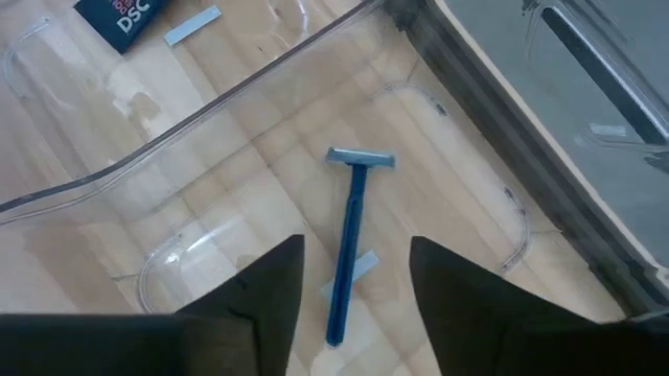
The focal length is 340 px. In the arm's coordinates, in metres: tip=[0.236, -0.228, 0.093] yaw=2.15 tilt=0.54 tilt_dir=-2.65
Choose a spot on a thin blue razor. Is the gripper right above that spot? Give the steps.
Thin blue razor: at (350, 240)
Going straight down, the gripper lands at: (340, 249)
Offset right in the picture ≈ 0.006 m
Offset up in the picture ≈ 0.006 m
Picture right, in the arm's axes = (cos(yaw), sin(yaw)) = (cos(2.15), sin(2.15)) = (-0.547, 0.837)
Picture up, in the arm's axes = (-sin(yaw), cos(yaw)) = (-0.837, -0.547)
Move = offset right × picture right + offset up × picture up = 0.006 × (-0.547, 0.837) + 0.006 × (-0.837, -0.547) = (-0.008, 0.002) m
Target = tip + move = (0.236, -0.228) + (-0.008, 0.002) = (0.228, -0.226) m
Length of the move = √((-0.008)² + 0.002²) = 0.008 m
Lined up (within 0.02 m)? 0.008 < 0.02, so yes
